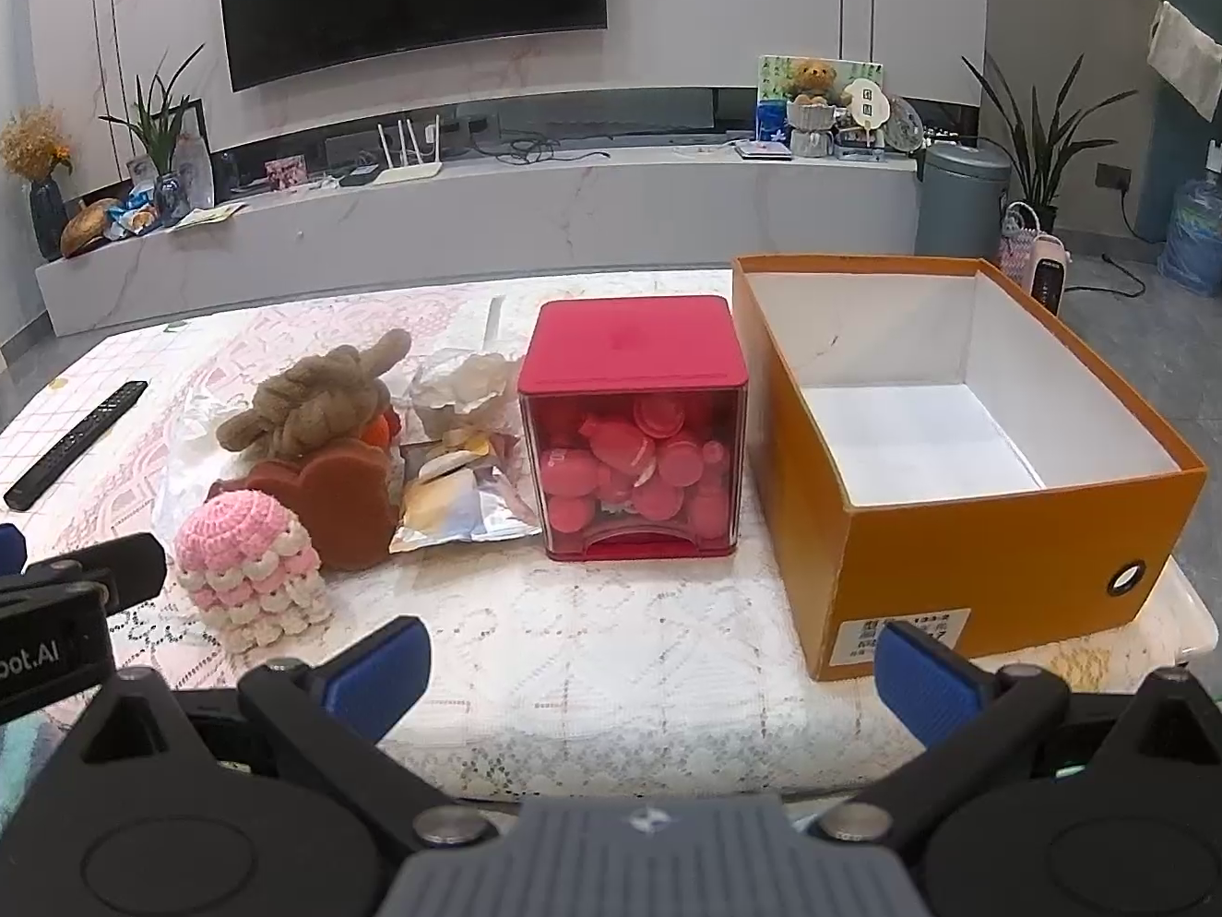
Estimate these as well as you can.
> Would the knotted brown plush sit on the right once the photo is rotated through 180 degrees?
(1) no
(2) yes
2
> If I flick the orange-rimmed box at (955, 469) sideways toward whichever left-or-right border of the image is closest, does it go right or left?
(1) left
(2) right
2
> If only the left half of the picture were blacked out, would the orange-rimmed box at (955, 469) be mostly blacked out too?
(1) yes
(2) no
2
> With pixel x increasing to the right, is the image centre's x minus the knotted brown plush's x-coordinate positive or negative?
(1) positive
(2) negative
1
